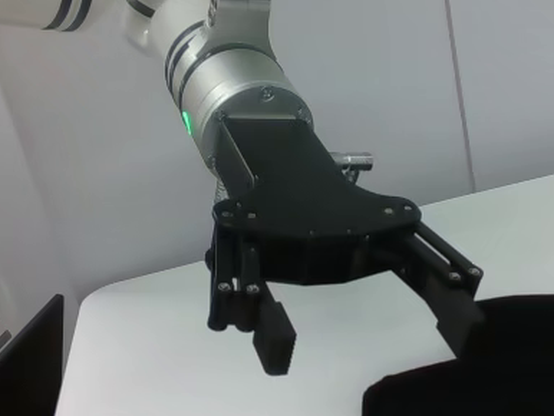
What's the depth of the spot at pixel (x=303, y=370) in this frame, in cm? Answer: 57.9cm
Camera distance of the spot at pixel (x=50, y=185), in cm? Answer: 79.0cm
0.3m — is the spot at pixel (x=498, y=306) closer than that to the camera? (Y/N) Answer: N
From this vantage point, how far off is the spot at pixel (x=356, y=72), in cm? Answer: 78.6cm
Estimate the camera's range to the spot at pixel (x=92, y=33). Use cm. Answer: 73.7cm
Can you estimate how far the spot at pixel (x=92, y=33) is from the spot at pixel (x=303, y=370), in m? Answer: 0.346m
